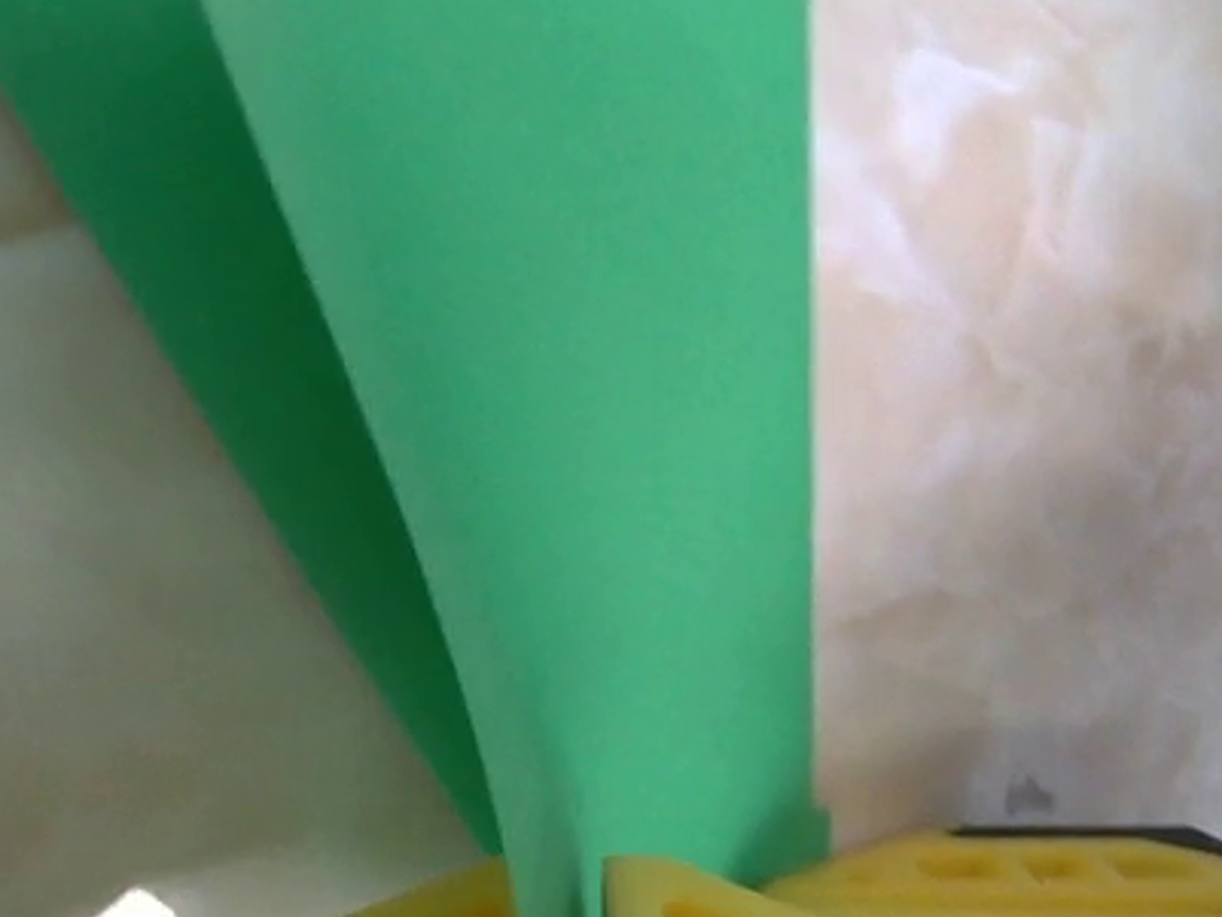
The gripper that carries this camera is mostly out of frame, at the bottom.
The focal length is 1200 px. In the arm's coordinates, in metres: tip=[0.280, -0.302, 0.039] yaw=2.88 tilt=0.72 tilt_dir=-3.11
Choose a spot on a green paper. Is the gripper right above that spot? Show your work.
Green paper: pixel (74, 4)
Spot straight below the gripper: (421, 788)
Offset right in the image ≈ -0.024 m
Offset up in the image ≈ 0.068 m
Image right, in the arm's axes = (cos(yaw), sin(yaw)) = (cos(2.88), sin(2.88)) = (-0.966, 0.259)
Image up, in the arm's axes = (-sin(yaw), cos(yaw)) = (-0.259, -0.966)
Move = offset right · image right + offset up · image up = -0.024 · (-0.966, 0.259) + 0.068 · (-0.259, -0.966) = (0.006, -0.072) m
New position = tip + move = (0.280, -0.302) + (0.006, -0.072) = (0.286, -0.374) m
Length of the move = √(0.006² + (-0.072)²) = 0.072 m
Lined up (within 0.02 m)? 0.072 ≥ 0.02, so no
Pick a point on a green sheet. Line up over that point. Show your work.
Green sheet: pixel (534, 159)
Spot straight below the gripper: (421, 788)
Offset right in the image ≈ 0.013 m
Offset up in the image ≈ 0.057 m
Image right, in the arm's axes = (cos(yaw), sin(yaw)) = (cos(2.88), sin(2.88)) = (-0.966, 0.259)
Image up, in the arm's axes = (-sin(yaw), cos(yaw)) = (-0.259, -0.966)
Move = offset right · image right + offset up · image up = 0.013 · (-0.966, 0.259) + 0.057 · (-0.259, -0.966) = (-0.027, -0.052) m
New position = tip + move = (0.280, -0.302) + (-0.027, -0.052) = (0.253, -0.354) m
Length of the move = √((-0.027)² + (-0.052)²) = 0.059 m
Lined up before moving (within 0.02 m)? 0.059 ≥ 0.02, so no
